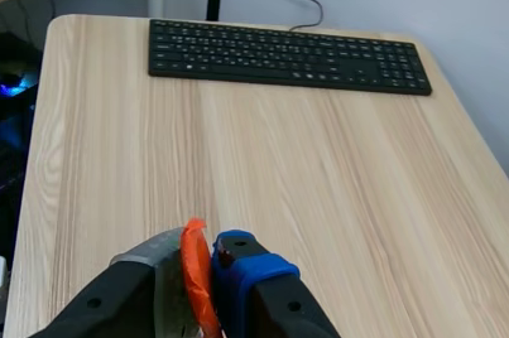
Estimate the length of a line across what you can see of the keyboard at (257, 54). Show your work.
Actual span: about 40.8 cm
Endpoints: (149, 47), (424, 67)
Apparent span = sqrt((424 - 149)^2 + (67 - 47)^2) = 276 px
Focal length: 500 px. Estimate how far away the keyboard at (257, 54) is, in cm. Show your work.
Distance = focal length * actual span / apparent span = 500 * 40.8 / 276 = 73.9 cm
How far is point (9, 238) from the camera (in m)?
1.167
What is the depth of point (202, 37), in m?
0.705
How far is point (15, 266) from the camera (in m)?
0.464
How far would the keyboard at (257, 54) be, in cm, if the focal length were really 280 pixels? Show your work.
Distance = focal length * actual span / apparent span = 280 * 40.8 / 276 = 41.4 cm
